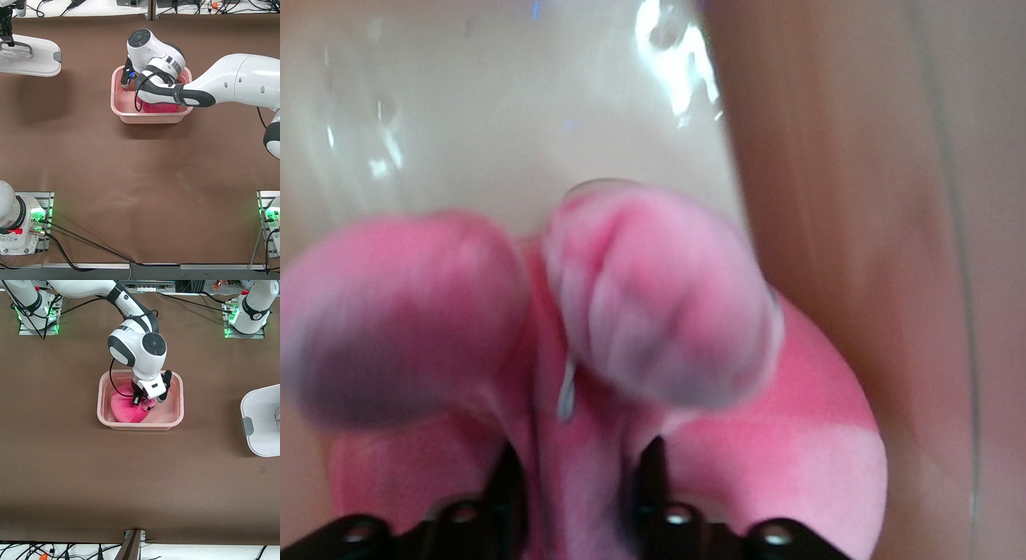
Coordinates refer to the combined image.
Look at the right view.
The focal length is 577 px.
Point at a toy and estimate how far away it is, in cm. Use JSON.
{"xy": [637, 308], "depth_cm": 16.0}
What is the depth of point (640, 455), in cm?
14.6
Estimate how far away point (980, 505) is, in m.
0.27
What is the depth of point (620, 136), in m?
0.23
